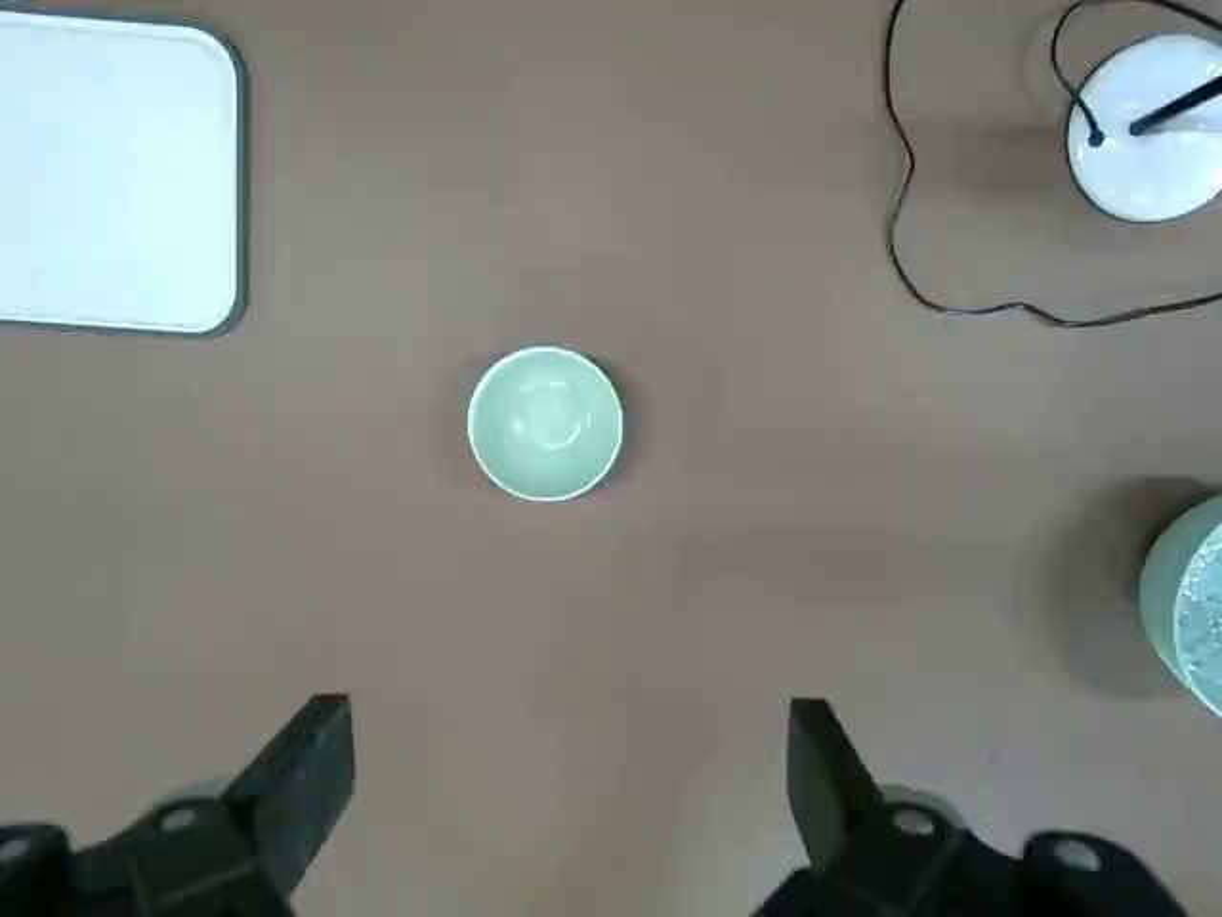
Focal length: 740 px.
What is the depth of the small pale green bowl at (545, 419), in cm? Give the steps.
Physical size ≈ 12.4 cm
Edge pixels: (546, 346), (546, 501)
Size in pixels = 501 − 346 = 155 px
Depth = focal length × physical size ÷ size in pixels = 740 × 12.4 ÷ 155 = 59.2 cm
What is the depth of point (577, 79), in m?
0.594
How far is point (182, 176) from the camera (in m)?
0.601
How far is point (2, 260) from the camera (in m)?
0.612
